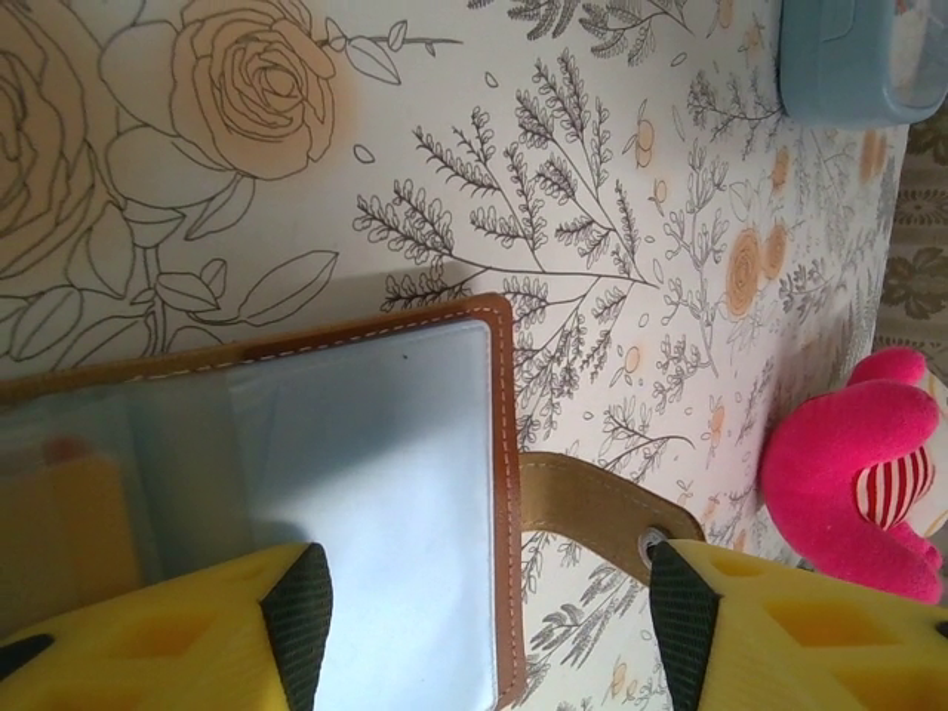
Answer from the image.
Along the gripper's own axes, the light blue round box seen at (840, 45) is offset from the fingertips by 13.5 cm right, 8.4 cm up and 17.9 cm forward.
